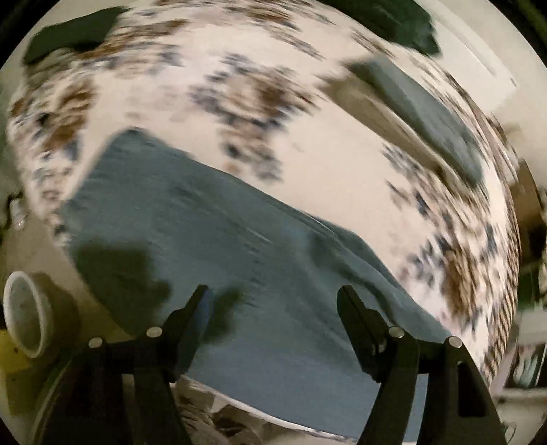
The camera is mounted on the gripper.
how much further back is point (246, 61) compared to point (400, 109)
44mm

Camera distance of point (307, 320)?
226mm

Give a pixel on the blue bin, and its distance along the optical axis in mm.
no blue bin in this image

depth from camera for the white floral cover near (258, 51)
353mm

